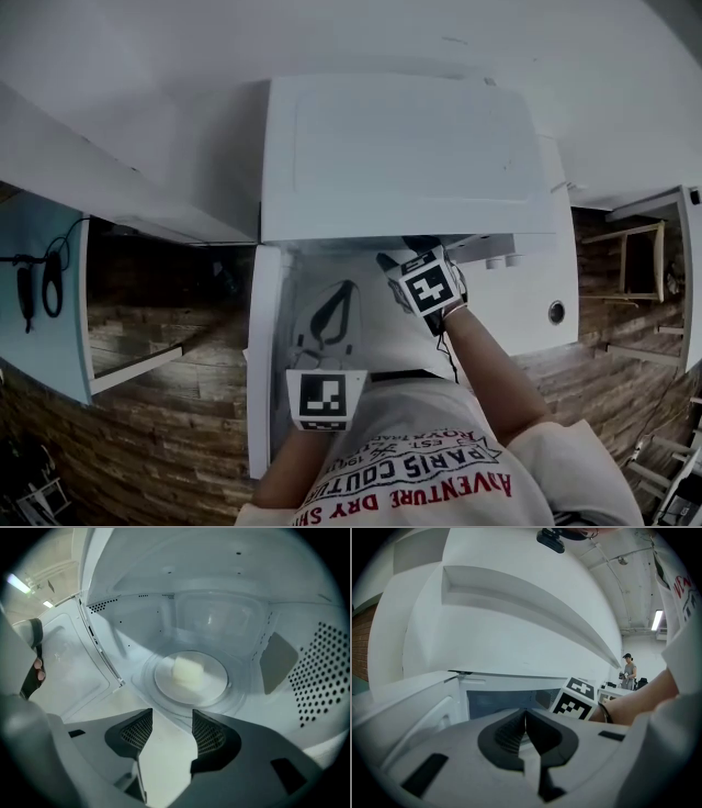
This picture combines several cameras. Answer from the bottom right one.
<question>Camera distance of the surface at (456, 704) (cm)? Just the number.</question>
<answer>9.9</answer>
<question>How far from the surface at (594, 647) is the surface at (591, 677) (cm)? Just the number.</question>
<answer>44.1</answer>
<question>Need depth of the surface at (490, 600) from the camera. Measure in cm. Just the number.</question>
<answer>38.9</answer>
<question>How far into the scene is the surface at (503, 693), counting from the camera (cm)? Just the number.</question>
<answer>40.6</answer>
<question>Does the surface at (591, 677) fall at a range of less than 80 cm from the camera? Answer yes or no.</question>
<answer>No.</answer>
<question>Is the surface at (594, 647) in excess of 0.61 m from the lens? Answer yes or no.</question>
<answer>Yes.</answer>
